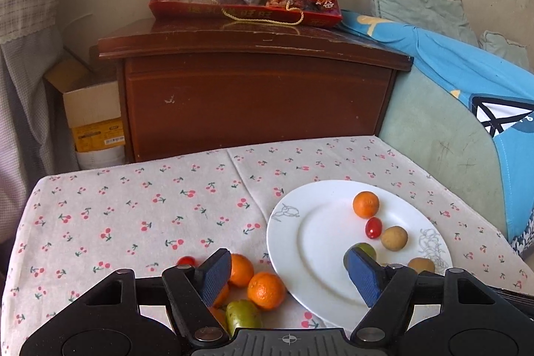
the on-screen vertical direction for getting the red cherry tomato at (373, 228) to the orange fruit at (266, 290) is down
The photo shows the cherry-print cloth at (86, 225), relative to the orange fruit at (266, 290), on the left.
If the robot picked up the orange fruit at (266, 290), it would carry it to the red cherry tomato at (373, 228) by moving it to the right in the frame.
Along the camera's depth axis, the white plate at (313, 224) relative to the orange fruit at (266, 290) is farther.
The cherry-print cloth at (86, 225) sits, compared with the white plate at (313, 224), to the left in the photo.
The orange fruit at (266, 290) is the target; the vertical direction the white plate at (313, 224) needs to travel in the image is down.
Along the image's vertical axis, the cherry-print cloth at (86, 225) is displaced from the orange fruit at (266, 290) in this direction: up.
